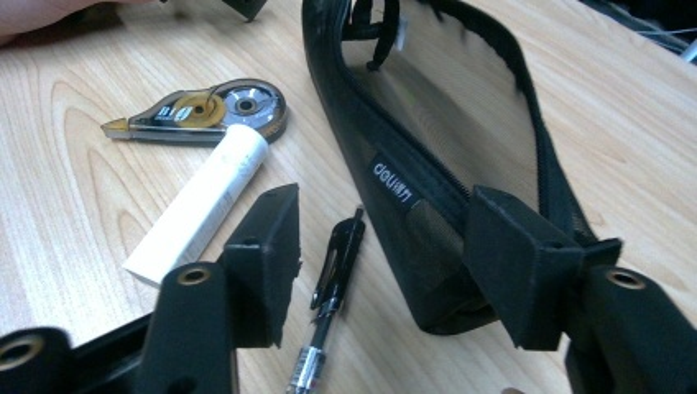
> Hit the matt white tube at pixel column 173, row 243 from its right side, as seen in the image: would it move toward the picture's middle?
no
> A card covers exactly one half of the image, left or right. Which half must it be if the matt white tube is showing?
right
